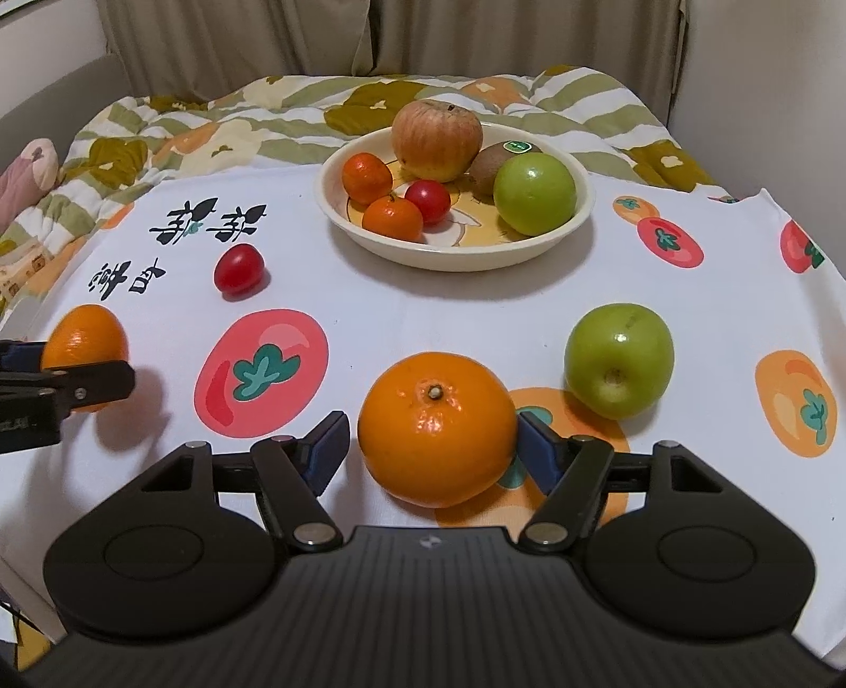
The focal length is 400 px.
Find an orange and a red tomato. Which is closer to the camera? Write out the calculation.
Orange: pixel (439, 419), depth ≈ 12.1 cm
Red tomato: pixel (263, 373), depth ≈ 19.6 cm
Comparison: 12.1 < 19.6
Closer to the camera: orange
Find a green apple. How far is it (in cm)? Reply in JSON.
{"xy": [618, 356], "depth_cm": 14.9}
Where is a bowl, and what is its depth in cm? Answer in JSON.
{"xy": [495, 247], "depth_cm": 20.1}
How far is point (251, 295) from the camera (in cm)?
23.5
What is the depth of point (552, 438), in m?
0.104
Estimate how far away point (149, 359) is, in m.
0.203
